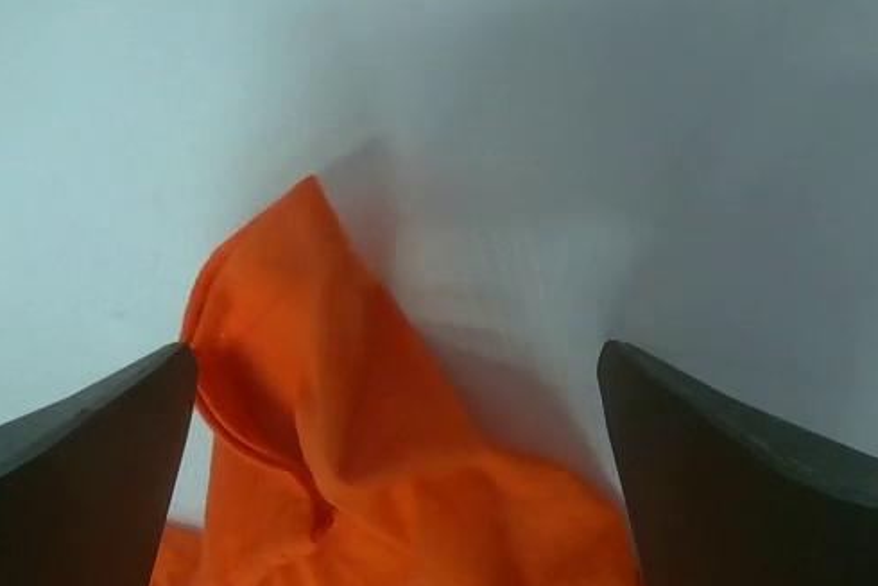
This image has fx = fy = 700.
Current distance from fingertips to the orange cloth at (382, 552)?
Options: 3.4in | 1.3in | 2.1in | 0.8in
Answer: 3.4in
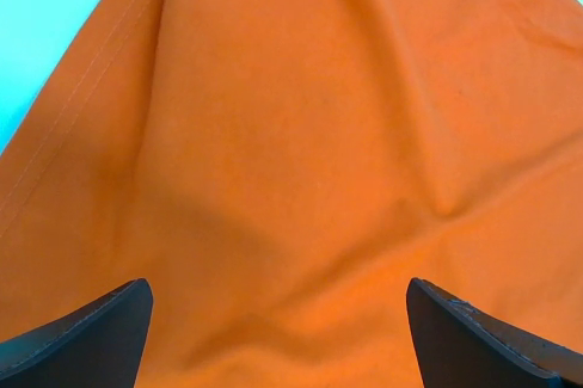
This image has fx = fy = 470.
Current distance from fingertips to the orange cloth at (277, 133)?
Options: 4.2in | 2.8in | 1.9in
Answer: 4.2in
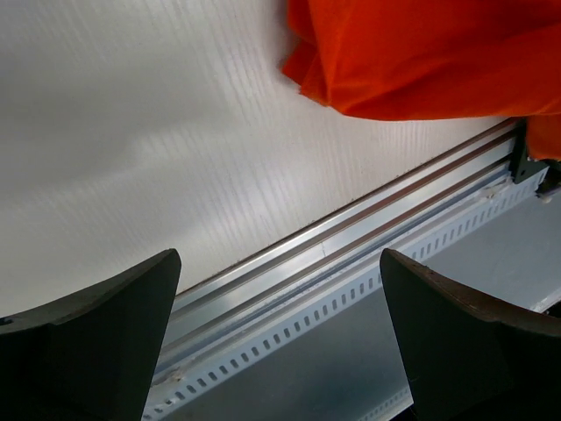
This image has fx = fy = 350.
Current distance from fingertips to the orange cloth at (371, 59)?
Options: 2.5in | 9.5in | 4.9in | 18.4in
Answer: 4.9in
